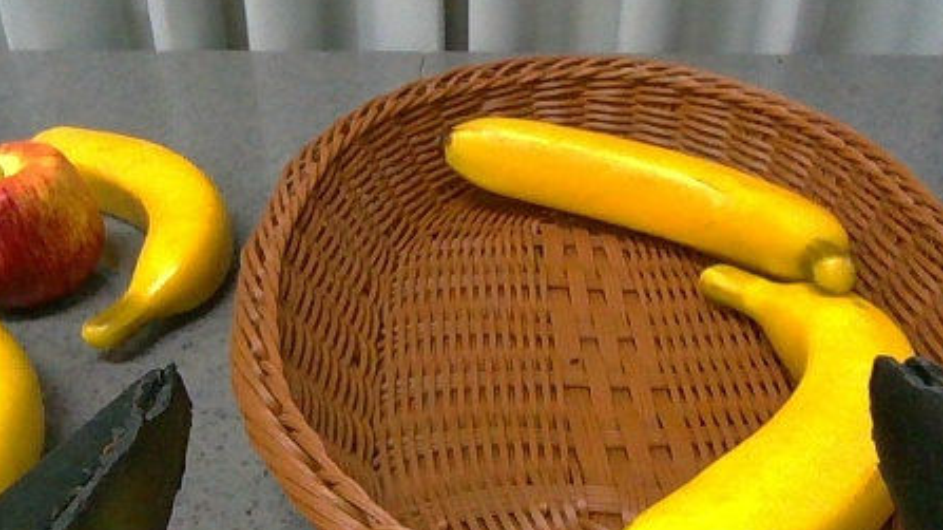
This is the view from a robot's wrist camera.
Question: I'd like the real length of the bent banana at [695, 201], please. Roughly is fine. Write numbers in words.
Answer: Eighteen centimetres

